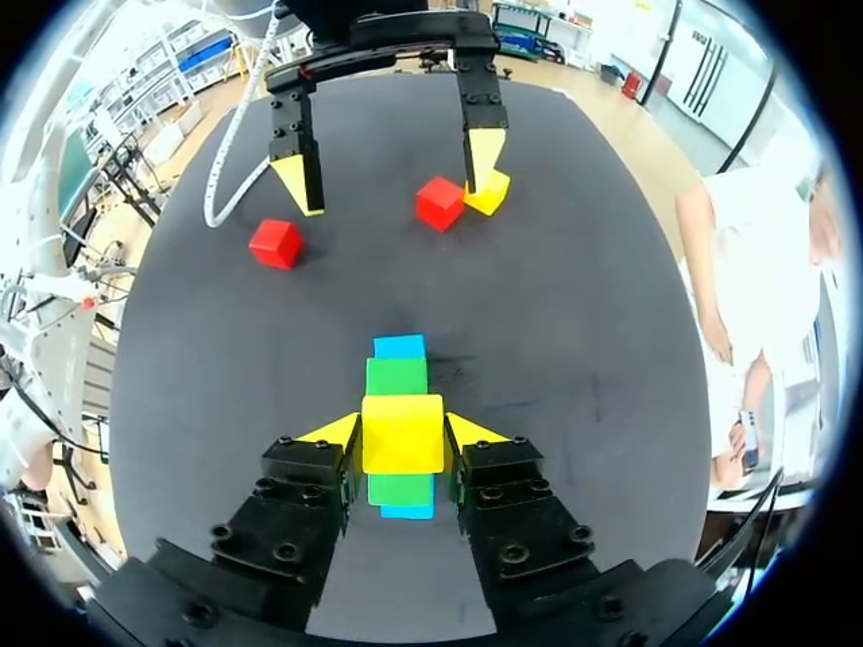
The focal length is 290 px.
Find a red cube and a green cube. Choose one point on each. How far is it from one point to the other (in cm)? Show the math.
Red cube: pixel (277, 241), depth ≈ 20.2 cm
Green cube: pixel (387, 376), depth ≈ 13.5 cm
Difference across the image ≈ 12.9 cm
Depth difference = 20.2 - 13.5 = 6.7 cm
Total distance = √(difference across the image² + depth difference²) = √(12.9² + 6.7²) = 14.5 cm
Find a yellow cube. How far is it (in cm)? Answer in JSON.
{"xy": [402, 425], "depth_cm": 10.4}
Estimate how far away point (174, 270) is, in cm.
23.0
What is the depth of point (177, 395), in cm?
18.3
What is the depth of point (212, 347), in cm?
20.0
